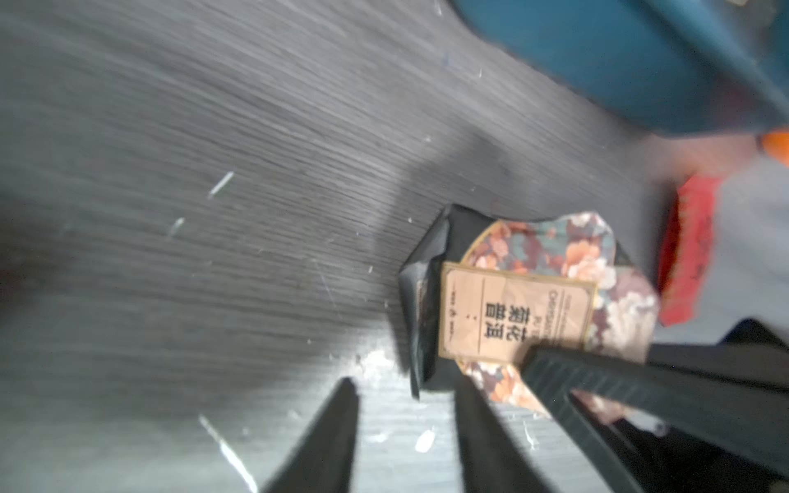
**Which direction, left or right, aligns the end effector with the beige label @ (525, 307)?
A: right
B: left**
A

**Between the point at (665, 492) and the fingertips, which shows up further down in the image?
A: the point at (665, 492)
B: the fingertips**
A

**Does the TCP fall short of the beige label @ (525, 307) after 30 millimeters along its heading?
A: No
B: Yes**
A

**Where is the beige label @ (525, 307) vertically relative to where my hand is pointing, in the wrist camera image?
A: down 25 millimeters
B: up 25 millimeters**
B

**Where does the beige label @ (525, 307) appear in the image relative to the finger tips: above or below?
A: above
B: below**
A

